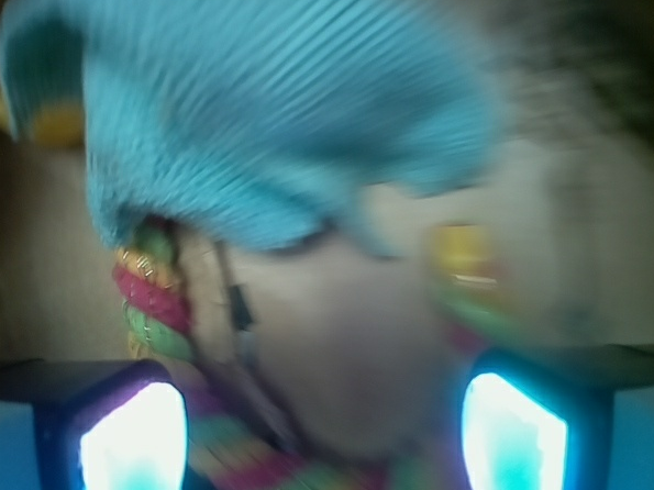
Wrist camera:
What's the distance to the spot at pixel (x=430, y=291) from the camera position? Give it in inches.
4.2
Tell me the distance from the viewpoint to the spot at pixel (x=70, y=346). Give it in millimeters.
115
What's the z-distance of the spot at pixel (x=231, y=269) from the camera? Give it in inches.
4.3
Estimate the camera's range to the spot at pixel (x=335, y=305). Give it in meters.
0.109
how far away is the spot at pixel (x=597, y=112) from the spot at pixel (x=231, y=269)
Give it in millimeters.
114
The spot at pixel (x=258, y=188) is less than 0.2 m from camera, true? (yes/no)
yes
